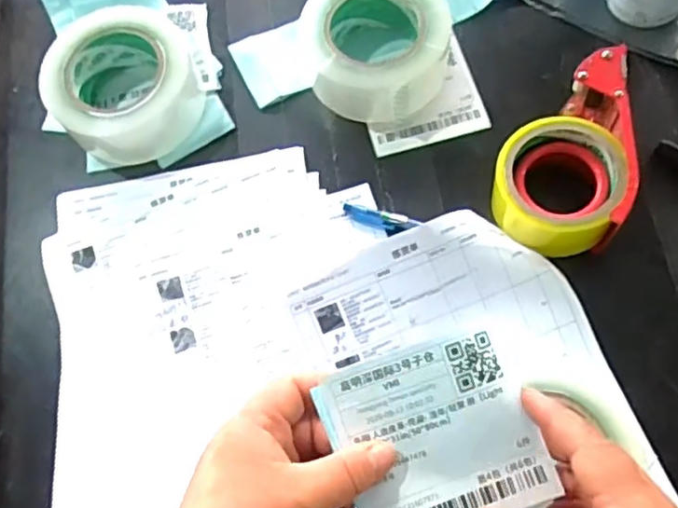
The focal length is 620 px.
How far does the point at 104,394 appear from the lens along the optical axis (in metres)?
0.483

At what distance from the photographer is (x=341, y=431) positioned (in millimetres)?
314

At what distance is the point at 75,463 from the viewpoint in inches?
18.54

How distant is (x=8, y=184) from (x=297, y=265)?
0.918ft

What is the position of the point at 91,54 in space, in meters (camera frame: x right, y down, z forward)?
(-0.214, -0.172, 0.564)

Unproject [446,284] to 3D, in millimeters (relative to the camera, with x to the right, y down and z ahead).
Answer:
(79, 23, 451)

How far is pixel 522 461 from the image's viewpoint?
0.309 metres

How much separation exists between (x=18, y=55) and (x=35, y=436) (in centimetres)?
36.9

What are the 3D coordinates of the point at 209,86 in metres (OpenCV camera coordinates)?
(-0.117, -0.151, 0.581)

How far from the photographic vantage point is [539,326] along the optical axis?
1.472 feet

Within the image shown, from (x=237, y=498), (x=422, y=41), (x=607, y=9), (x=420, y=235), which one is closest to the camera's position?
(x=237, y=498)

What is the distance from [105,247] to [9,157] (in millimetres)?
142

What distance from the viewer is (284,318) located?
484mm

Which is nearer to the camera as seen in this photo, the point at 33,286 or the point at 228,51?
the point at 33,286

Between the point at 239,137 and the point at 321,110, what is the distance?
77 mm

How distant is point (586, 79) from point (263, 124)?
0.895ft

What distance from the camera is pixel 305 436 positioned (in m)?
0.328

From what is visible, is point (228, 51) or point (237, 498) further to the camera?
point (228, 51)

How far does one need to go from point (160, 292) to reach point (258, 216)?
99 millimetres

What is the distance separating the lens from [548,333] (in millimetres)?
449

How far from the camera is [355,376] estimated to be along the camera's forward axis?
12.36 inches

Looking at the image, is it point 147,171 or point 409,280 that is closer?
point 409,280

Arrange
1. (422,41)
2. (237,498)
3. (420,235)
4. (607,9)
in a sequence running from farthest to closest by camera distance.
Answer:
(607,9), (422,41), (420,235), (237,498)
